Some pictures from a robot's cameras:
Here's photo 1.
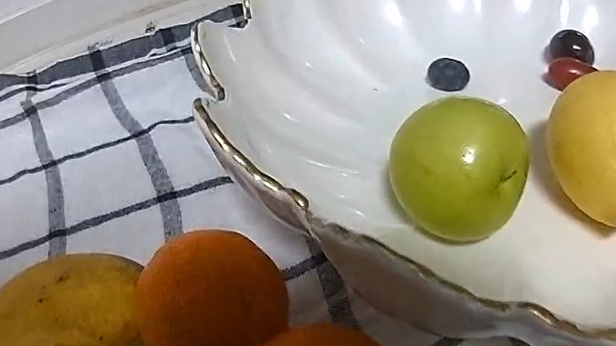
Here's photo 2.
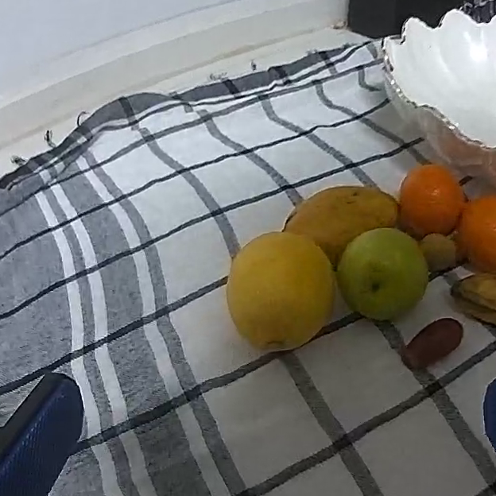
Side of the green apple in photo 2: right.
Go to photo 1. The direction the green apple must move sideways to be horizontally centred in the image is left.
